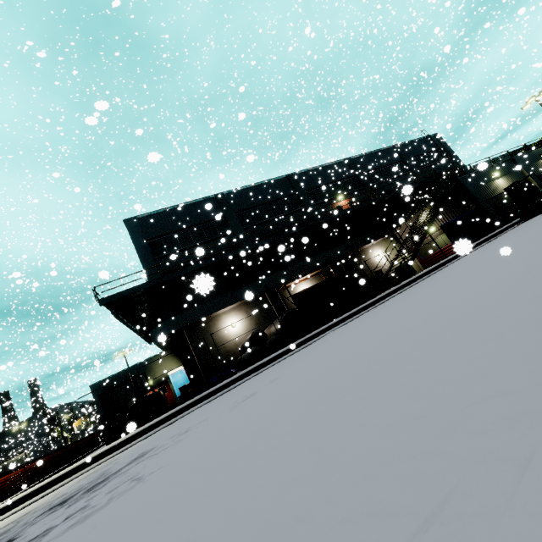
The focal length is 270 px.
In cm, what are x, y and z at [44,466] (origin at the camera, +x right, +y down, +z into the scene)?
(-1190, 1025, 1423)

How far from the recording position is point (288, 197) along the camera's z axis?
89.7ft

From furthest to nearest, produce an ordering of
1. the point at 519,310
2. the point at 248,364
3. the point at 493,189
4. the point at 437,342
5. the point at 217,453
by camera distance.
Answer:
the point at 493,189 → the point at 248,364 → the point at 217,453 → the point at 437,342 → the point at 519,310

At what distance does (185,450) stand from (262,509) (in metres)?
2.52

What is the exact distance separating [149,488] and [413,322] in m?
3.25

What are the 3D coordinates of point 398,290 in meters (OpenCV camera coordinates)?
(5.73, 0.86, 12.19)

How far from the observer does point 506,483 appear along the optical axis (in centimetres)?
66

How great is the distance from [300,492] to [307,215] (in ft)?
88.6

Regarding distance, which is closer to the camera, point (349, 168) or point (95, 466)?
point (95, 466)

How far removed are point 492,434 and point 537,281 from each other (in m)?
2.12

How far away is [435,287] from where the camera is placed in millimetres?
6117

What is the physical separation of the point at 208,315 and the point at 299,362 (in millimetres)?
14890

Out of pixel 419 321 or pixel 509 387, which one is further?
pixel 419 321

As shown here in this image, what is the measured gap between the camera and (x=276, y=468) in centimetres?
144

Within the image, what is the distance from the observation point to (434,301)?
4188 mm

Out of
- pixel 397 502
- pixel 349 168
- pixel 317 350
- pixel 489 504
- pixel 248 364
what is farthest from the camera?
pixel 349 168

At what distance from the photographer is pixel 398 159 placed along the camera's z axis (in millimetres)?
33500

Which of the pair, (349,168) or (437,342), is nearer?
(437,342)

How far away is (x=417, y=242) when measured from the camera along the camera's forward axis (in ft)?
60.2

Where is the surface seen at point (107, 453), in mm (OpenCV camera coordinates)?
(-4674, 5232, 7770)

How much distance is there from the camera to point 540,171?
2495 cm

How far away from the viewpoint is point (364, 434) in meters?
1.26

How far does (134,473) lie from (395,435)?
367 cm
